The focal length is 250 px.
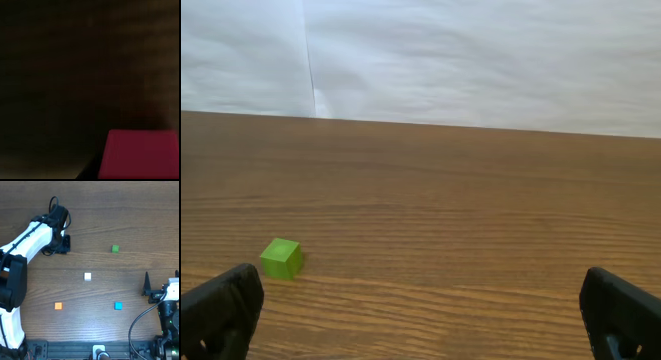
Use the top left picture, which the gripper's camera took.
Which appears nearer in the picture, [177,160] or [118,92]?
[177,160]

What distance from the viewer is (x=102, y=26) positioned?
93mm

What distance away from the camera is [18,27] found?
9.8 centimetres

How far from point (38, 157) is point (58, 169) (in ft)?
0.03

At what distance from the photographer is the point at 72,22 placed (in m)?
0.09

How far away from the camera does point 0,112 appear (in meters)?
0.11

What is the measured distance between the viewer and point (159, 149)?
8.4 cm

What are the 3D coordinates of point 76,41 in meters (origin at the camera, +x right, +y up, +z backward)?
(-0.004, 0.018, -0.097)

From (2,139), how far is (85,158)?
0.119ft

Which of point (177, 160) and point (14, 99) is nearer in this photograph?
point (177, 160)

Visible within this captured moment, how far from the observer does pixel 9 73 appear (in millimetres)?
105

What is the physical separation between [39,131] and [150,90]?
5.0 centimetres

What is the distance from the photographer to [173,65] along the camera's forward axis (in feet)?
0.31

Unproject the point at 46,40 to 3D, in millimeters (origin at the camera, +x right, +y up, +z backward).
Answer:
(-16, 19, -98)

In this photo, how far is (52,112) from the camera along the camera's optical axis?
0.11 meters

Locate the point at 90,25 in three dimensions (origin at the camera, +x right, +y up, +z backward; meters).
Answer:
(0.001, 0.024, -0.094)

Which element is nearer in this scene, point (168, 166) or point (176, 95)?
point (168, 166)

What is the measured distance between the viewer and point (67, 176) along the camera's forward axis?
119 mm

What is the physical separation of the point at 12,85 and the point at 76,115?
27 mm
